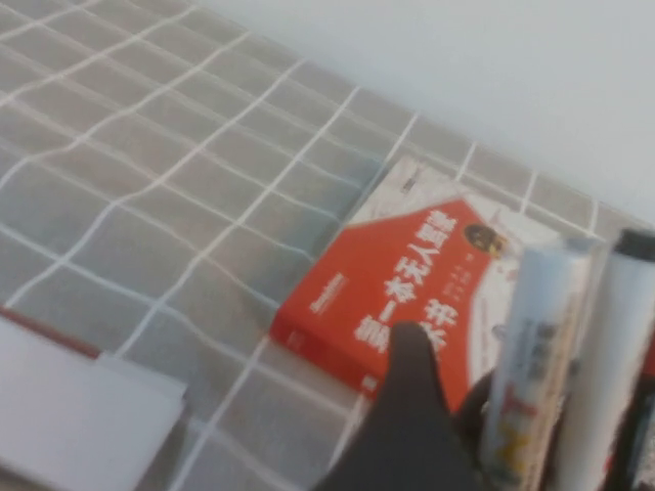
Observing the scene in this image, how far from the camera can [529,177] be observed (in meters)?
0.46

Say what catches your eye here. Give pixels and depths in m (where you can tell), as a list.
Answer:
- white marker (534, 347)
- red book (389, 277): 0.303 m

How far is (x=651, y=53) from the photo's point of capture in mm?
410

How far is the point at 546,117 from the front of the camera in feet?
1.50

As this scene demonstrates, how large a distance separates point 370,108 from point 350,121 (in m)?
0.03

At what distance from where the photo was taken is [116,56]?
0.41 metres

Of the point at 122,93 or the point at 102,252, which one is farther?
the point at 122,93

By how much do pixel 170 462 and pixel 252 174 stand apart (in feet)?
0.60

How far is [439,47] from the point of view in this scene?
456 millimetres

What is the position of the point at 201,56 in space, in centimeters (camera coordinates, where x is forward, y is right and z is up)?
(44.3, -8.4, 14.0)

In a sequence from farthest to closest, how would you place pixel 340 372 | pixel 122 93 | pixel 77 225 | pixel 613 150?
pixel 613 150 > pixel 122 93 > pixel 77 225 > pixel 340 372

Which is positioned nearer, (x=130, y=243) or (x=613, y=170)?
(x=130, y=243)

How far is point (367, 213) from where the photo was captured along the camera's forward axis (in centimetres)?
33.8

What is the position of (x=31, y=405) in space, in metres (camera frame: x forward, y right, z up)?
(0.220, -0.102, -0.054)

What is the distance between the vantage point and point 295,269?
0.31m

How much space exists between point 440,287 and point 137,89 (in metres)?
0.23

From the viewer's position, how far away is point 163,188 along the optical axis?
32.5cm

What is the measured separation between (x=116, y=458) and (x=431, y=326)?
0.481 feet
